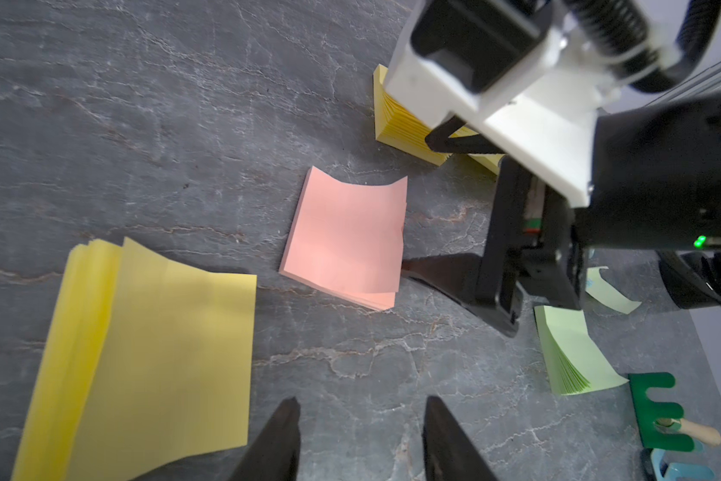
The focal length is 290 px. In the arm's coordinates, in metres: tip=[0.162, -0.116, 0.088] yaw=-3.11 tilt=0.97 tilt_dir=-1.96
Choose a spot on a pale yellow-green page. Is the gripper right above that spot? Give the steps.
Pale yellow-green page: pixel (166, 406)
Spot straight below the gripper: (281, 398)
Offset right in the image ~ -0.054 m
Offset up in the image ~ -0.001 m
Image right, in the arm's axes = (cos(yaw), sin(yaw)) = (cos(-3.11), sin(-3.11)) = (-1.000, -0.032)
Image up, in the arm's axes = (-sin(yaw), cos(yaw)) = (0.032, -1.000)
Move = offset right * image right + offset up * image up = -0.054 * (-1.000, -0.032) + (-0.001) * (0.032, -1.000) = (0.054, 0.003) m
New position = tip + move = (0.162, -0.116) + (0.054, 0.003) = (0.216, -0.113) m
Distance to move = sqrt(0.054**2 + 0.003**2) = 0.054 m
Lined up (within 0.02 m)? 0.054 >= 0.02, so no
